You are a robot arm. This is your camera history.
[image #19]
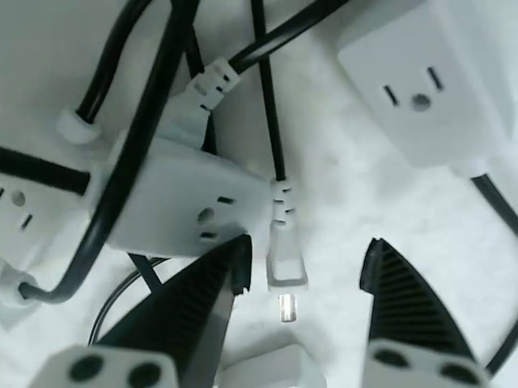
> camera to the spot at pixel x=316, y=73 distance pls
Around 4.7 inches.
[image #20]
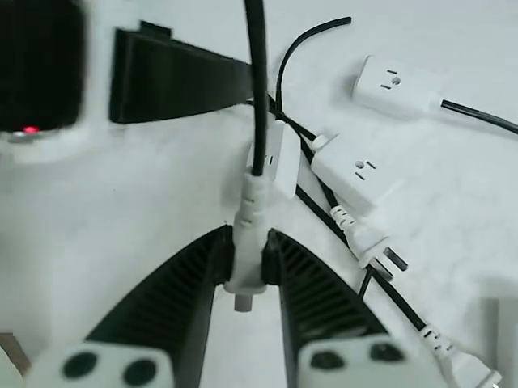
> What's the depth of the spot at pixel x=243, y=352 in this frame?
Around 8.3 inches.
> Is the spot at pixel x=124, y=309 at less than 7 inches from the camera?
Yep.
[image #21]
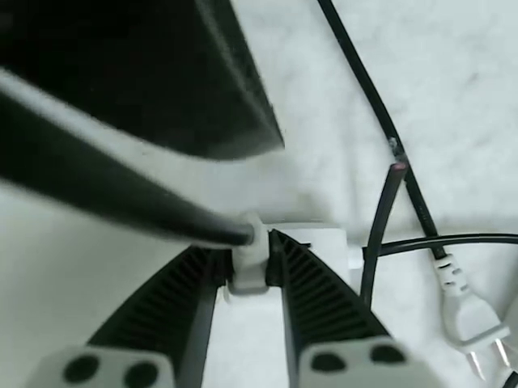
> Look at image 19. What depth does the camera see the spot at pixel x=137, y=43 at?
Around 4.5 inches.
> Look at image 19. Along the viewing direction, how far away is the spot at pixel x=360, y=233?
Around 5.8 inches.
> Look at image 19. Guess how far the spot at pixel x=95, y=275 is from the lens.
Around 6.1 inches.
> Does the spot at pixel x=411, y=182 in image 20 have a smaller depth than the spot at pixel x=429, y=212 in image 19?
Nope.
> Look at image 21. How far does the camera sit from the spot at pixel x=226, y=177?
Around 5.2 inches.
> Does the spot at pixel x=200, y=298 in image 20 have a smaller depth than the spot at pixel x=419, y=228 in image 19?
Yep.
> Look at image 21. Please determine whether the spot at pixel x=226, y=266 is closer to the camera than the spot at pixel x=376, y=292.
Yep.
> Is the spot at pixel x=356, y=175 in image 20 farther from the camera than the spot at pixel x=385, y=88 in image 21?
Yep.
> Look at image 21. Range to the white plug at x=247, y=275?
Around 4.9 inches.
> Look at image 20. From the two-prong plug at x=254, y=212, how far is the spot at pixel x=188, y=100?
Around 1.7 inches.
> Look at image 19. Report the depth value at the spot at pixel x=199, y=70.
Around 4.7 inches.
